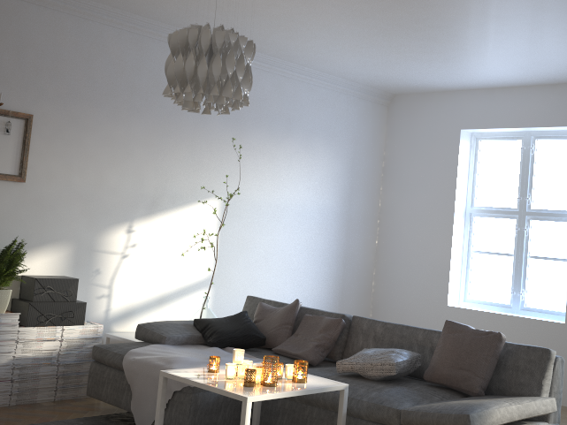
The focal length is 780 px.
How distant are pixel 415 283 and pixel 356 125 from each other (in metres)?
1.69

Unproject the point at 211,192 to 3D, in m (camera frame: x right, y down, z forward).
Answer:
(-0.60, -0.17, 6.61)

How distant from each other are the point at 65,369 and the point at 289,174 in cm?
273

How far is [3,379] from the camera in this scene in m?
5.18

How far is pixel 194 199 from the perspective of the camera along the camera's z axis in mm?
6485

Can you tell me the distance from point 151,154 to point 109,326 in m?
1.34

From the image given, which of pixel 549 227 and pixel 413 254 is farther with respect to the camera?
pixel 413 254

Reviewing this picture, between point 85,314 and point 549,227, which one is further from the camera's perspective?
point 549,227

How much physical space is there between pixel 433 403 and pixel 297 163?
3.56m

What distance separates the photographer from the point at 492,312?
281 inches

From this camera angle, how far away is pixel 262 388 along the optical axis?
3885 mm

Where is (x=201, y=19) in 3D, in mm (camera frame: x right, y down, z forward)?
(-614, -1443, 5856)

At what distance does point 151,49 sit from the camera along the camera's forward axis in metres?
6.12

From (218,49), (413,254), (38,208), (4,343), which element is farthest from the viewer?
(413,254)

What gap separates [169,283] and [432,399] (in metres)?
2.72

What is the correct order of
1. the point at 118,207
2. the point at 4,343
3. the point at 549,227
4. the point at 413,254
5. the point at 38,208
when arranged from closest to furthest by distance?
1. the point at 4,343
2. the point at 38,208
3. the point at 118,207
4. the point at 549,227
5. the point at 413,254

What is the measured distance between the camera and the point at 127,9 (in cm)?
577

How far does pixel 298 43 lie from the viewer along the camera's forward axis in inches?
248

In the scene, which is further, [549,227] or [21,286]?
[549,227]

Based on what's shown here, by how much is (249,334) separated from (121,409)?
96 centimetres

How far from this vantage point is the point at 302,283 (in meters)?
7.42

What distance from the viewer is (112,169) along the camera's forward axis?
5939 millimetres

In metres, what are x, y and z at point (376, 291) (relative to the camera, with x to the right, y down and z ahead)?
(0.96, 0.81, 8.12)
